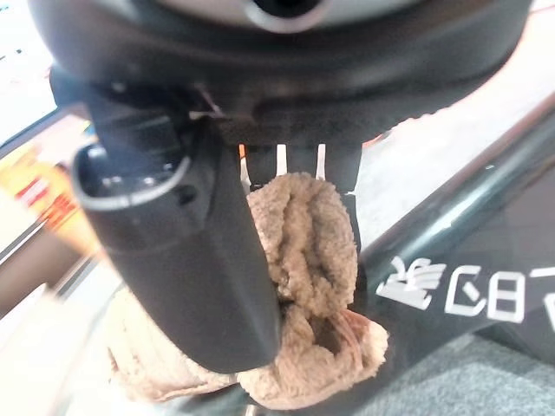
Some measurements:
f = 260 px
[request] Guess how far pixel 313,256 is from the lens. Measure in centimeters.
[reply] The depth is 8.5 cm.
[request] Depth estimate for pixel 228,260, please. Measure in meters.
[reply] I'd estimate 0.062 m.
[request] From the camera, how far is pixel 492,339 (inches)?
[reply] It's about 3.9 in away.
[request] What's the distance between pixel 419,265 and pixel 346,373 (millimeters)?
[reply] approx 68 mm
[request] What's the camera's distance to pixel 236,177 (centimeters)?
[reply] I'd say 6.4 cm.
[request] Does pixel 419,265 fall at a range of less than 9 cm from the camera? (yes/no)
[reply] no
